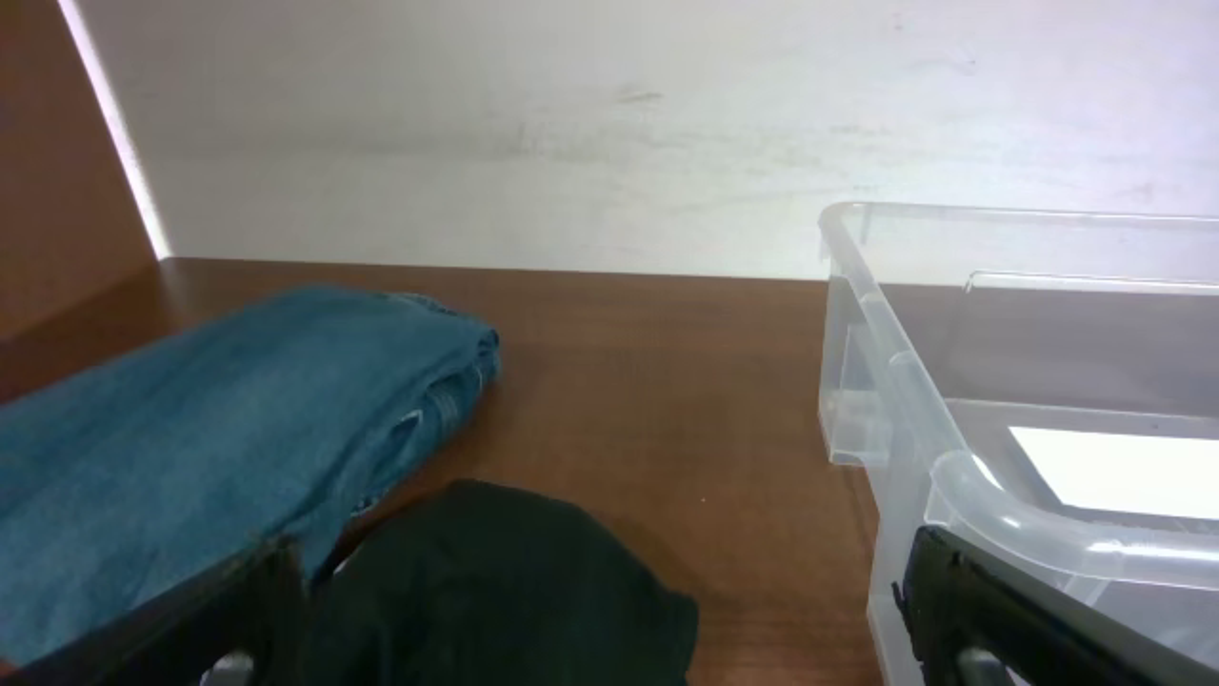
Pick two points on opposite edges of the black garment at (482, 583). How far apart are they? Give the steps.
Actual span ≈ 13.2 cm
Edge pixels: (328, 583), (658, 583)
Apparent span = 658 - 328 = 330 px
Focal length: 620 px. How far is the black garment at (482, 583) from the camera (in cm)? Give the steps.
Distance from the camera = focal length · actual span / apparent span = 620 · 13.2 / 330 = 24.8 cm
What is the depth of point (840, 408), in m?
0.37
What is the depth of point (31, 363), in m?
0.49
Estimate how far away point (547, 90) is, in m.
0.55
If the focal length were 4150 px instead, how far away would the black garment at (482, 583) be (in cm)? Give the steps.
Distance from the camera = focal length · actual span / apparent span = 4150 · 13.2 / 330 = 166.0 cm
